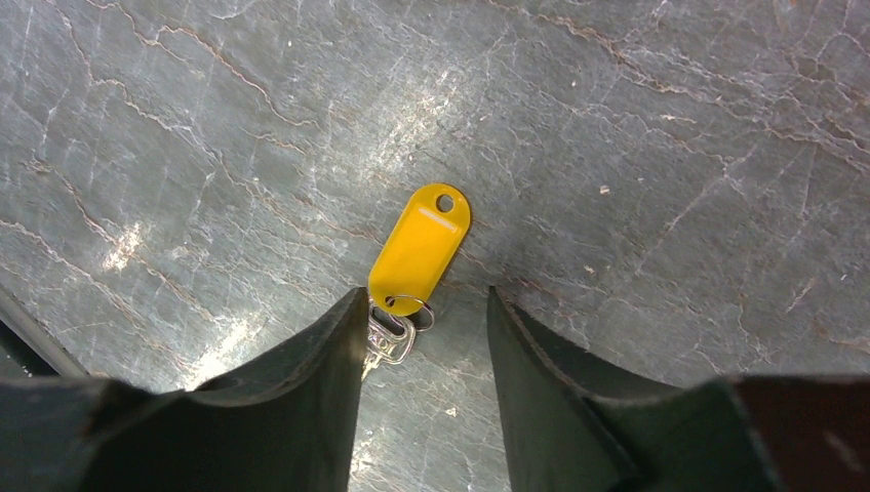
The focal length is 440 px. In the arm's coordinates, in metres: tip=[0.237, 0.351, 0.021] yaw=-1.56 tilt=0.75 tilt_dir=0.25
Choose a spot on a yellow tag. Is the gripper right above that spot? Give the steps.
Yellow tag: at (420, 249)
Where the gripper would land: (429, 296)
Gap right in the picture ≈ -0.003 m
Gap up in the picture ≈ 0.017 m
Picture right, in the arm's axes = (cos(yaw), sin(yaw)) = (cos(-1.56), sin(-1.56)) = (0.011, -1.000)
Picture up, in the arm's axes = (-sin(yaw), cos(yaw)) = (1.000, 0.011)
Move = gap right * picture right + gap up * picture up = -0.003 * (0.011, -1.000) + 0.017 * (1.000, 0.011) = (0.017, 0.003) m
Goal = tip + move = (0.237, 0.351) + (0.017, 0.003) = (0.254, 0.354) m
Length of the move = sqrt(0.017^2 + 0.003^2) = 0.017 m
Lined up (within 0.02 m)? 0.017 < 0.02, so yes
